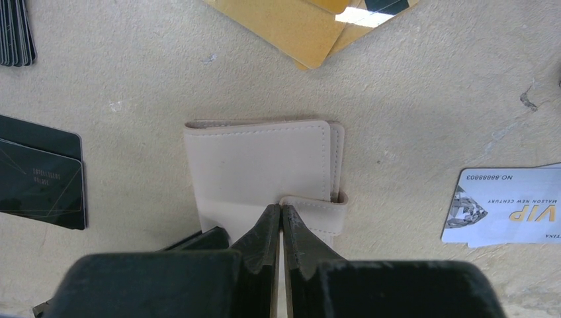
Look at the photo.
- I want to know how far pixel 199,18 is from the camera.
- Depth: 5.0in.
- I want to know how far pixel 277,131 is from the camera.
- Depth: 5.7in.
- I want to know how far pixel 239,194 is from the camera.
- Depth: 6.4in.
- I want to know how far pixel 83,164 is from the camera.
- Depth: 6.4in.
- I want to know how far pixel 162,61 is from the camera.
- Depth: 5.3in.
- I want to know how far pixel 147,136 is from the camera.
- Depth: 6.1in.
